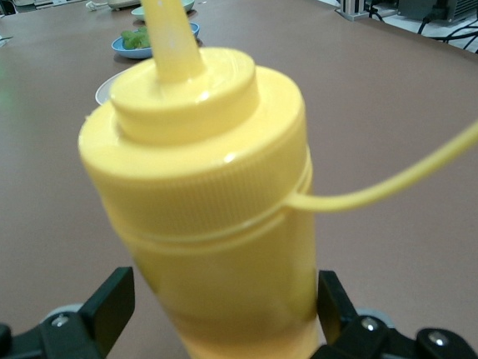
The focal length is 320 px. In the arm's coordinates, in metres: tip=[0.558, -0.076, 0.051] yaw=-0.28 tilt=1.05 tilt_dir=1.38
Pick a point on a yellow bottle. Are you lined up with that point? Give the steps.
Yellow bottle: at (195, 154)
Spot straight below the gripper: (246, 330)
Error right in the picture: about 0.015 m (measured parallel to the ground, though from here the point appears left of the landing spot)
Error up in the picture: about -0.041 m (measured parallel to the ground, though from here the point appears above the landing spot)
Picture right, in the arm's axes = (cos(yaw), sin(yaw)) = (cos(-0.28), sin(-0.28)) = (0.961, -0.276)
Picture up, in the arm's axes = (-sin(yaw), cos(yaw)) = (0.276, 0.961)
Move = error right * picture right + error up * picture up = 0.015 * (0.961, -0.276) + (-0.041) * (0.276, 0.961) = (0.003, -0.044) m
Target = tip + move = (0.558, -0.076) + (0.003, -0.044) = (0.561, -0.120) m
Distance to move = sqrt(0.003^2 + (-0.044)^2) = 0.044 m
Lined up (within 0.02 m)? 0.044 >= 0.02, so no
